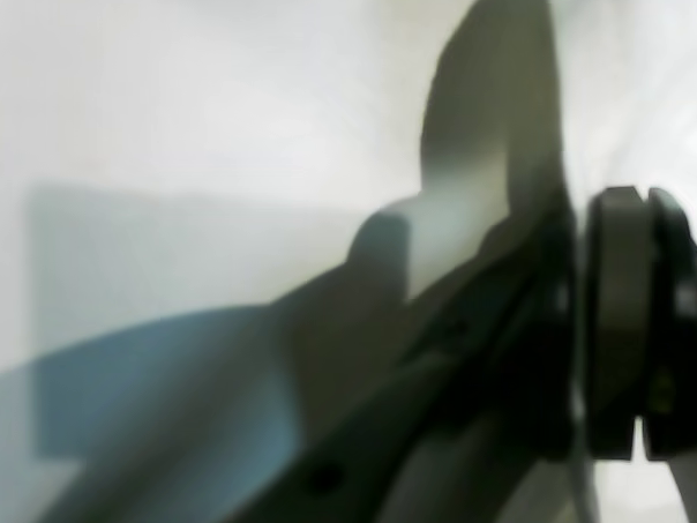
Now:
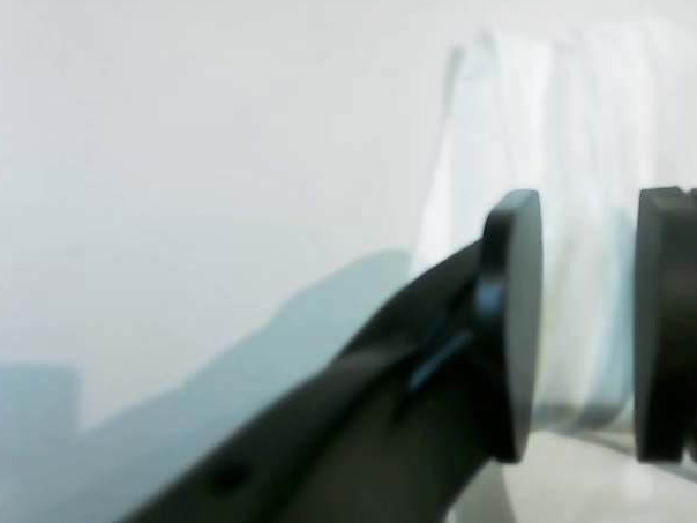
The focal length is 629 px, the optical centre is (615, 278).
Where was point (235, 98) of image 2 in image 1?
out of view
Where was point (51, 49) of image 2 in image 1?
out of view
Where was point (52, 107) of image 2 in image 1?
out of view
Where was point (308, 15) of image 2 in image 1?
out of view
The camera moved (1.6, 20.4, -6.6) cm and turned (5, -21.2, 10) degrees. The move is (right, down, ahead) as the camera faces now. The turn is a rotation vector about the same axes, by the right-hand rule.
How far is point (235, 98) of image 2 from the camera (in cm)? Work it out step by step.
Same point in image 1: out of view, so can't triangulate
Depth by eye ≈ 14.2 cm
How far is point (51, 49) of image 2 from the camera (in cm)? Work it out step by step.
Same point in image 1: out of view, so can't triangulate
Depth by eye ≈ 13.0 cm
